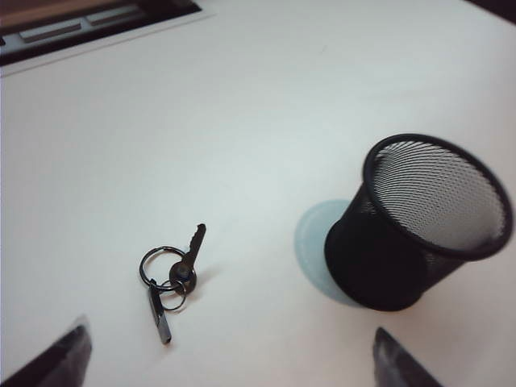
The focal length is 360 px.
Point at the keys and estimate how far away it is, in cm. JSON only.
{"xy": [171, 280], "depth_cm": 25.5}
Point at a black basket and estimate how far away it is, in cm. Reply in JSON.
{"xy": [419, 222], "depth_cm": 27.7}
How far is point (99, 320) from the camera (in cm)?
23.7
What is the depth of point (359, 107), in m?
0.401
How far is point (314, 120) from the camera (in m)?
0.378
